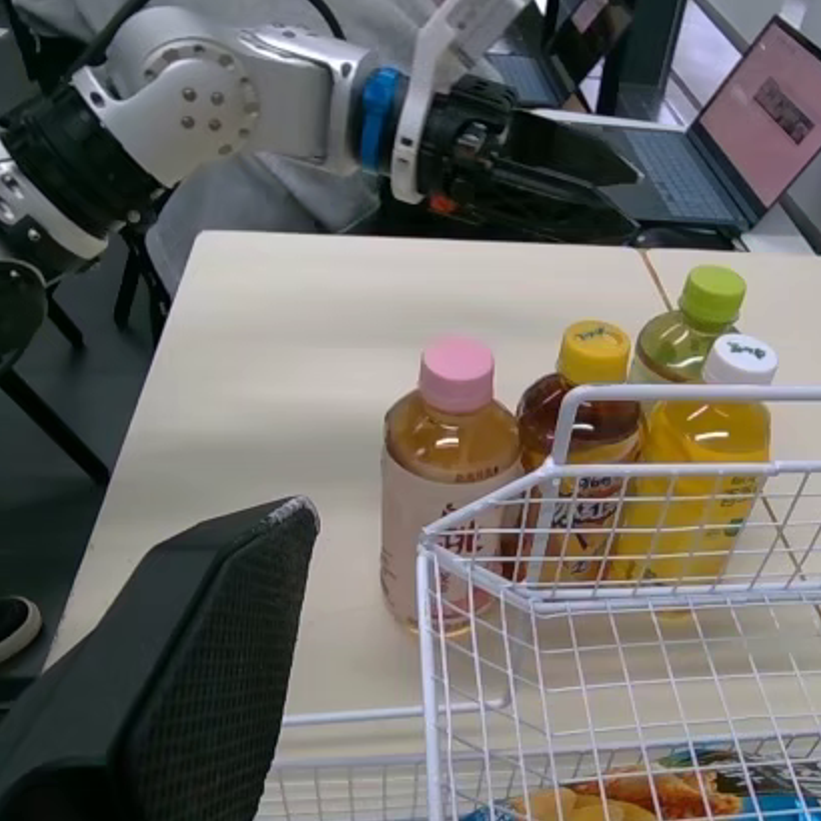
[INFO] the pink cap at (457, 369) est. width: 30 millimetres
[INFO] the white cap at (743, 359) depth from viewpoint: 350 millimetres
